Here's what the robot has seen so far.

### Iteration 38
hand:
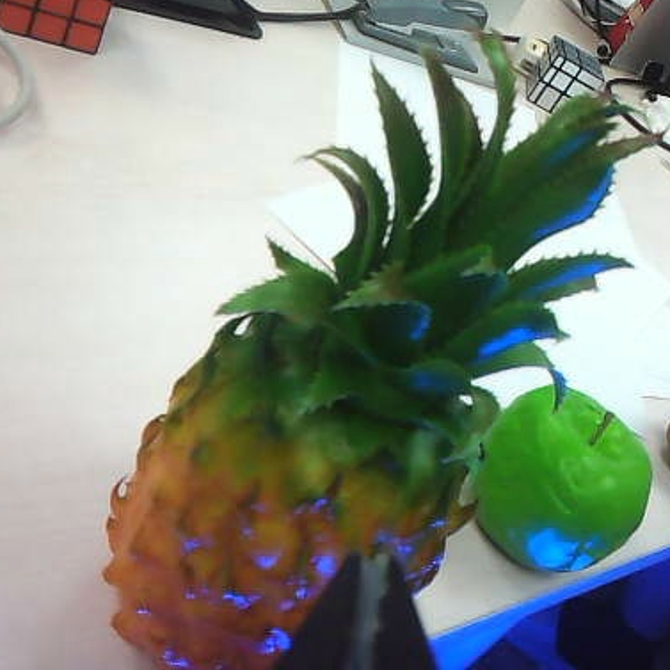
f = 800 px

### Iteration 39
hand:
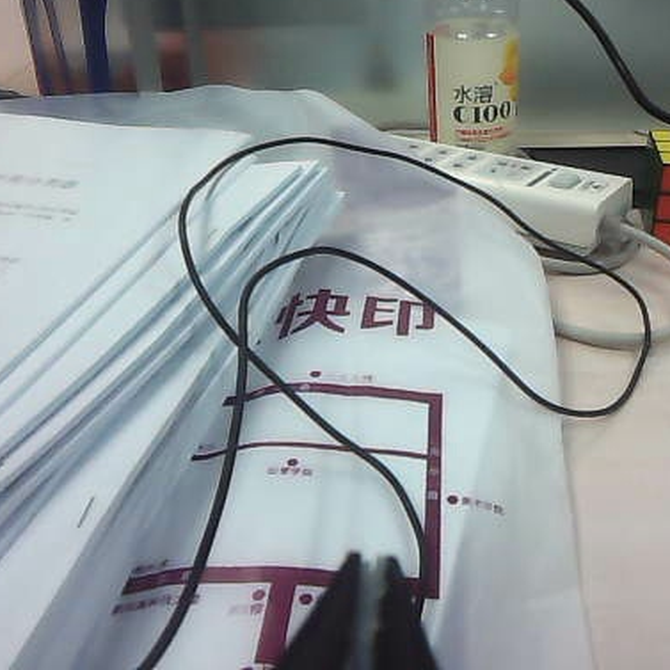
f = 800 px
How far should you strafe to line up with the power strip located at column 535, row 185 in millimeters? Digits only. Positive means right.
56

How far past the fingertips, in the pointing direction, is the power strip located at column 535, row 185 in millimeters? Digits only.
372

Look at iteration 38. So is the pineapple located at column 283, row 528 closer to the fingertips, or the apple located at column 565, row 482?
pineapple

